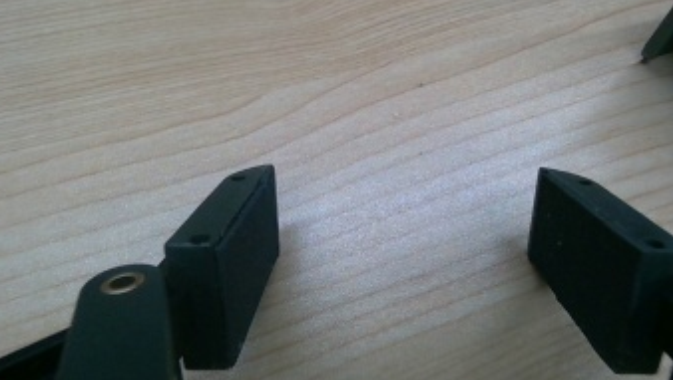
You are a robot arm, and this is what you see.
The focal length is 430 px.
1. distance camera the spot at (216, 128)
0.126m
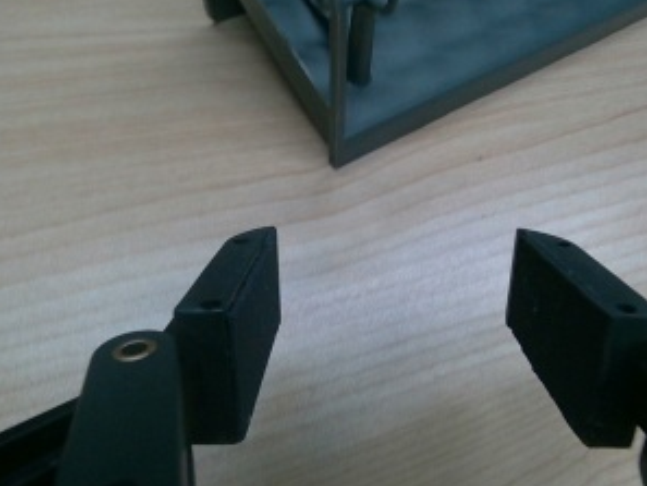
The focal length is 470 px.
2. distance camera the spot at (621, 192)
0.158m
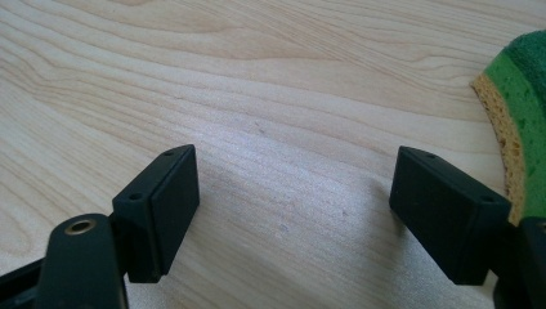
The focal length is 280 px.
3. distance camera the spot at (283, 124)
0.120m
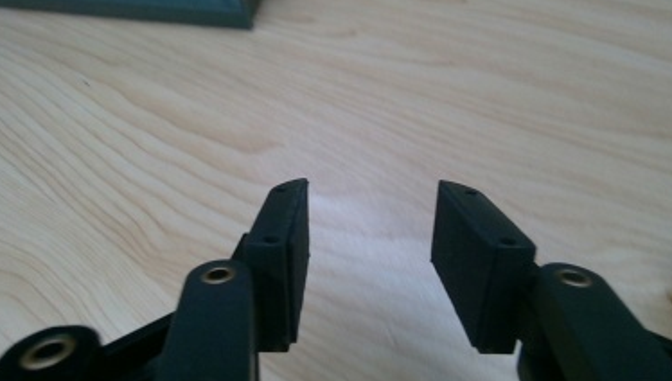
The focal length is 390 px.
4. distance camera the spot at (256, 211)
0.176m
